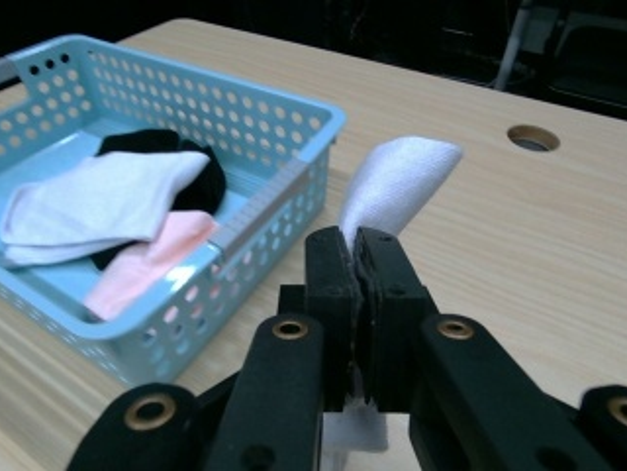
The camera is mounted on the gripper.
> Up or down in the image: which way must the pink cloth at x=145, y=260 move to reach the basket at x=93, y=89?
up
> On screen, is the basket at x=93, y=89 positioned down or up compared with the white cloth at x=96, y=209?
up
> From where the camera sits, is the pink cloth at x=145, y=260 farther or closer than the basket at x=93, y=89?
closer
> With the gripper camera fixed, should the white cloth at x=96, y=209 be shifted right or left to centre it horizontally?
right
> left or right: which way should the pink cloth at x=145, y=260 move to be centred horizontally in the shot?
right
